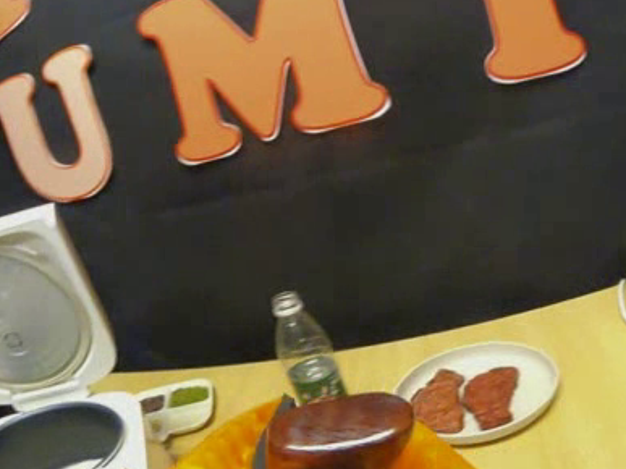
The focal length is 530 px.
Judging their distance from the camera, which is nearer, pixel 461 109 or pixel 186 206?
pixel 461 109

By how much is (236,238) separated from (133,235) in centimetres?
20.9

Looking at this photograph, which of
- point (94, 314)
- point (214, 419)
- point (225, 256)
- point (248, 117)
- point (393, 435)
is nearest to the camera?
point (393, 435)

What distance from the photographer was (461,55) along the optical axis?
707 millimetres

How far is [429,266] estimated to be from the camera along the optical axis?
836 mm

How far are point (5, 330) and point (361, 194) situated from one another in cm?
56.1

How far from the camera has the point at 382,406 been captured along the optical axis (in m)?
0.106

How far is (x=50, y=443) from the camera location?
523mm

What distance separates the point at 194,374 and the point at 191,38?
25.84 inches

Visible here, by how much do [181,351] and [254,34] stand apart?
2.292 ft

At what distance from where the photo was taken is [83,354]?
0.542 m

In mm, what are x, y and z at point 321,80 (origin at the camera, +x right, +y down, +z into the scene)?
(13, -265, 757)

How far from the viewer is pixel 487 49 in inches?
27.41

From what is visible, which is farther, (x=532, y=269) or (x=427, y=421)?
(x=532, y=269)

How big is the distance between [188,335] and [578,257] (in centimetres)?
73.2

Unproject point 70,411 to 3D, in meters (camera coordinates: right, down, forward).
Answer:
(-0.281, 0.246, 0.532)

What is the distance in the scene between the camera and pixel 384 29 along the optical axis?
714mm

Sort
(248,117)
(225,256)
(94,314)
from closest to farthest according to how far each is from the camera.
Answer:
1. (94,314)
2. (248,117)
3. (225,256)

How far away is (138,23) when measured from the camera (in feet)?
2.544

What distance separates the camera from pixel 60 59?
82.5 cm

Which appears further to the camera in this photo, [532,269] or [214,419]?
[532,269]

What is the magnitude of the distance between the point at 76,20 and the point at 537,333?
0.971 meters

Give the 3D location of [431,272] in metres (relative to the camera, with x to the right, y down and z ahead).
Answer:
(0.194, 0.074, 0.840)
